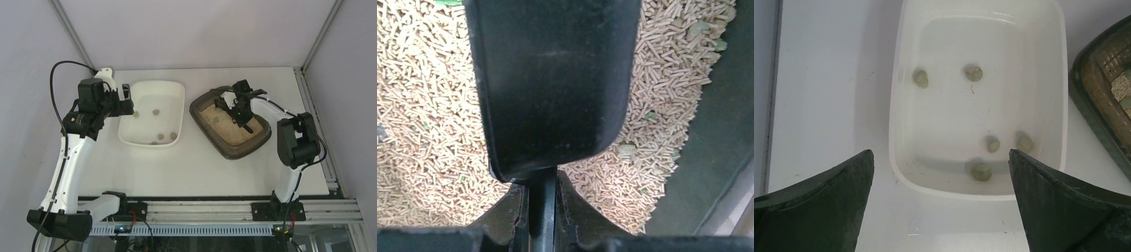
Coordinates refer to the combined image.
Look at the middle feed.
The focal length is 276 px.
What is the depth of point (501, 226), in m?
0.083
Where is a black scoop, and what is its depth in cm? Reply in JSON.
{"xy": [552, 67], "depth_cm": 6.9}
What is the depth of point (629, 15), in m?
0.068
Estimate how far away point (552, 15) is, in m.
0.062
